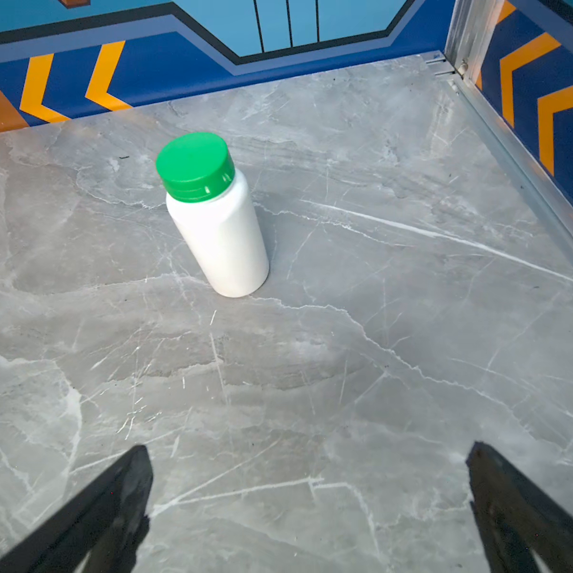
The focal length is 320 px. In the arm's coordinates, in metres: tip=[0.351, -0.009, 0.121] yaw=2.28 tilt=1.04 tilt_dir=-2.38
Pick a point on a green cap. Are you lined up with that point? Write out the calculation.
Green cap: at (194, 165)
Going straight down, the gripper lands at: (322, 479)
Gap right in the image: about -0.060 m
Gap up in the image: about 0.132 m
Image right, in the arm's axes = (cos(yaw), sin(yaw)) = (cos(2.28), sin(2.28)) = (-0.651, 0.759)
Image up, in the arm's axes = (-sin(yaw), cos(yaw)) = (-0.759, -0.651)
Move = gap right * image right + gap up * image up = -0.060 * (-0.651, 0.759) + 0.132 * (-0.759, -0.651) = (-0.061, -0.131) m
Target = tip + move = (0.351, -0.009) + (-0.061, -0.131) = (0.290, -0.140) m
Length of the move = sqrt((-0.061)^2 + (-0.131)^2) = 0.145 m
Lined up (within 0.02 m)? 0.145 >= 0.02, so no
